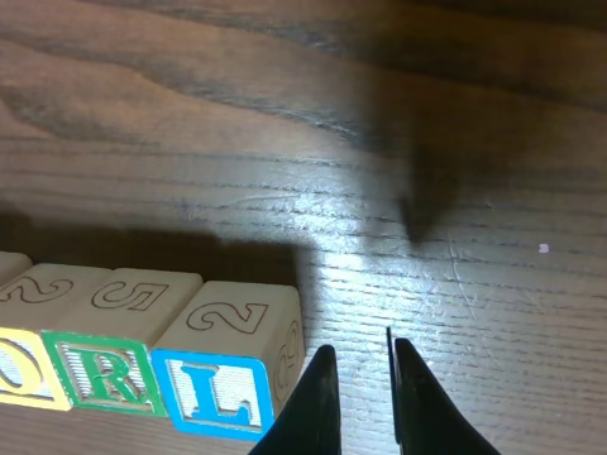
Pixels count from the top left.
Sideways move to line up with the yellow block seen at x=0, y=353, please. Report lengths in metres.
About 0.093 metres left.

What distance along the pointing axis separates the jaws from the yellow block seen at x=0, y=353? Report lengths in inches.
0.4 inches forward.

